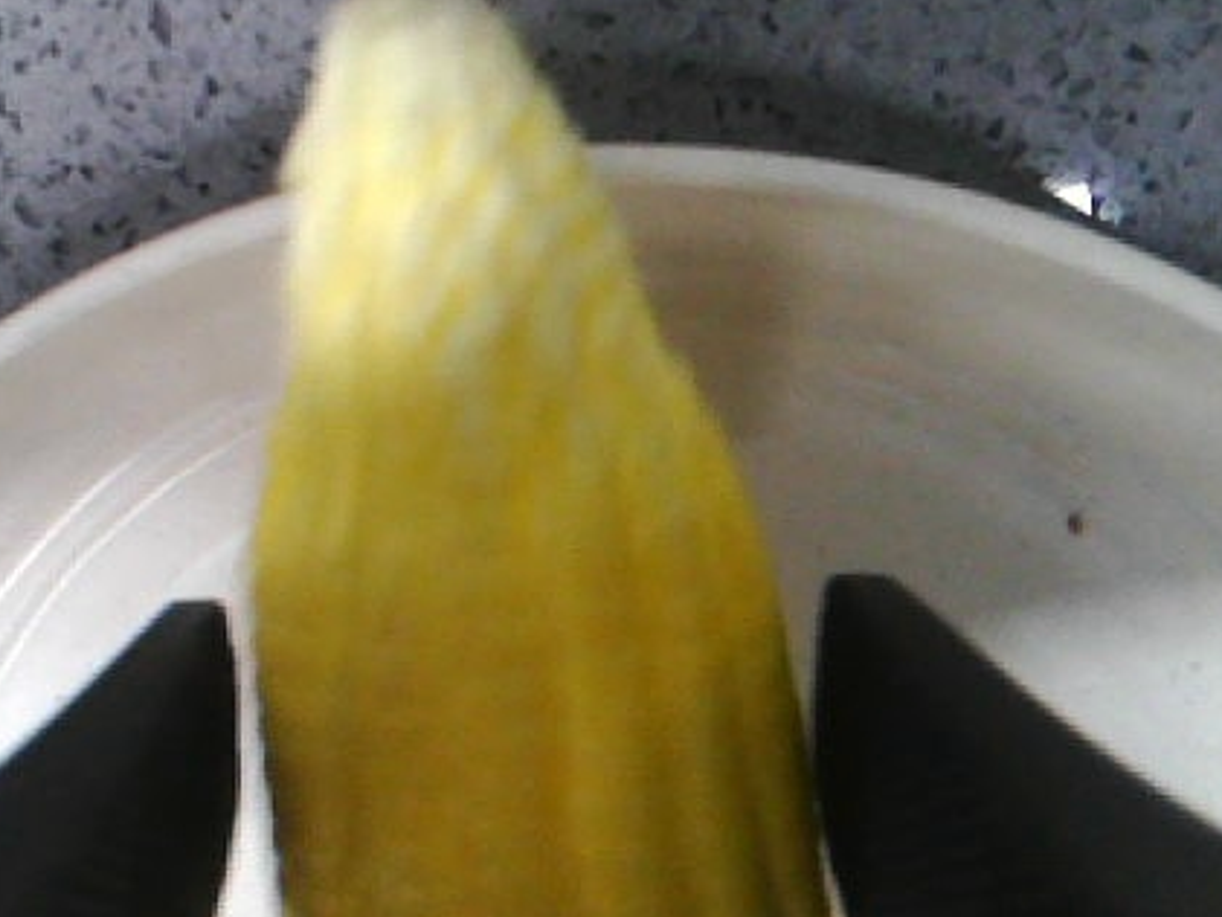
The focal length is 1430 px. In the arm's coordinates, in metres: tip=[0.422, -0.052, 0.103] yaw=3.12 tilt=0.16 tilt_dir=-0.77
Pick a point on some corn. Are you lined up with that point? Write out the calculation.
Corn: pixel (535, 729)
Where the gripper would land: (526, 684)
Offset right in the image ≈ 0.002 m
Offset up in the image ≈ 0.006 m (as if seen from straight overhead; perspective puts the point's pixel below the landing spot)
Image right, in the arm's axes = (cos(yaw), sin(yaw)) = (cos(3.12), sin(3.12)) = (-1.000, 0.022)
Image up, in the arm's axes = (-sin(yaw), cos(yaw)) = (-0.022, -1.000)
Move = offset right * image right + offset up * image up = 0.002 * (-1.000, 0.022) + 0.006 * (-0.022, -1.000) = (-0.002, -0.006) m
New position = tip + move = (0.422, -0.052) + (-0.002, -0.006) = (0.420, -0.058) m
Distance to move = sqrt((-0.002)^2 + (-0.006)^2) = 0.006 m
Lined up (within 0.02 m)? 0.006 < 0.02, so yes
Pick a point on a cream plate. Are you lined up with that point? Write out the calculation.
Cream plate: pixel (985, 404)
Where the gripper would land: (526, 684)
Offset right in the image ≈ 0.041 m
Offset up in the image ≈ 0.019 m
Image right, in the arm's axes = (cos(yaw), sin(yaw)) = (cos(3.12), sin(3.12)) = (-1.000, 0.022)
Image up, in the arm's axes = (-sin(yaw), cos(yaw)) = (-0.022, -1.000)
Move = offset right * image right + offset up * image up = 0.041 * (-1.000, 0.022) + 0.019 * (-0.022, -1.000) = (-0.041, -0.018) m
New position = tip + move = (0.422, -0.052) + (-0.041, -0.018) = (0.381, -0.070) m
Distance to move = sqrt((-0.041)^2 + (-0.018)^2) = 0.045 m
Lined up (within 0.02 m)? 0.045 >= 0.02, so no
